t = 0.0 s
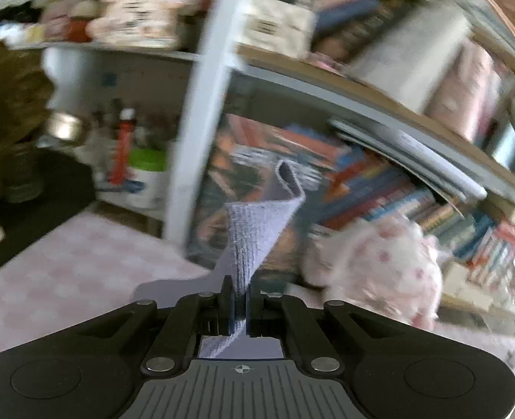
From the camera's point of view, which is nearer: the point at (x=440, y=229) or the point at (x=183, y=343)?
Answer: The point at (x=183, y=343).
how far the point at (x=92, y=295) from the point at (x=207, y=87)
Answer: 312 millimeters.
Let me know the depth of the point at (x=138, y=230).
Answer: 461 millimeters.
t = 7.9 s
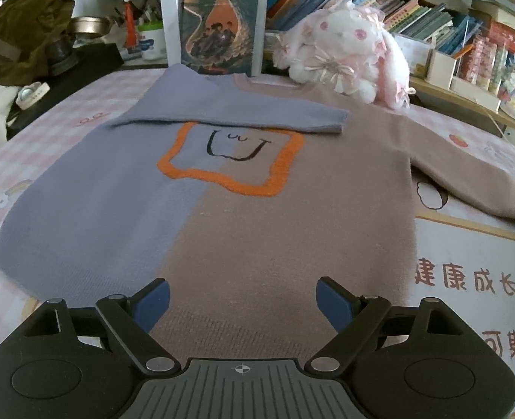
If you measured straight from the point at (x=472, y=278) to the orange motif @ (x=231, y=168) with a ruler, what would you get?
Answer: 248 millimeters.
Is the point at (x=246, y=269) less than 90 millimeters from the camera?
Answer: No.
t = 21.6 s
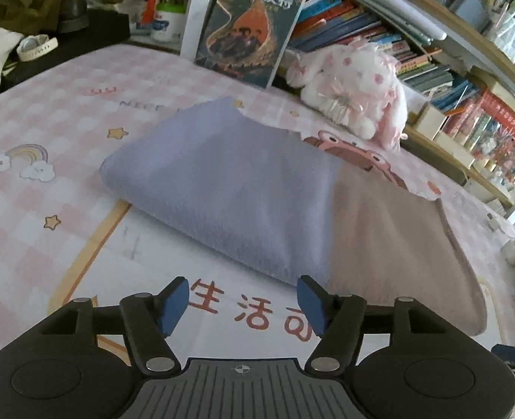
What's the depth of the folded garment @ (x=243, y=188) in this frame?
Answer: 237 millimeters.
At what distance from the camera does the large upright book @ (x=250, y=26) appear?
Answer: 446 millimeters.
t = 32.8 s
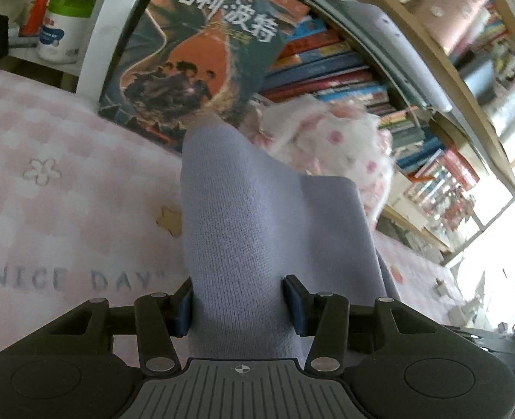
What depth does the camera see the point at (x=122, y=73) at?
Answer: 277 millimeters.
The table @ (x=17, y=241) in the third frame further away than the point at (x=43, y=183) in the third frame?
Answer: No.
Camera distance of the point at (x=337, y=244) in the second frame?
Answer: 207 millimeters.
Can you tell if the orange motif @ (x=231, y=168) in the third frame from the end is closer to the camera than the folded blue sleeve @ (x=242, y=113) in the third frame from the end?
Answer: Yes.
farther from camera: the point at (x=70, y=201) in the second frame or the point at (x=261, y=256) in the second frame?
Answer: The point at (x=70, y=201) in the second frame.
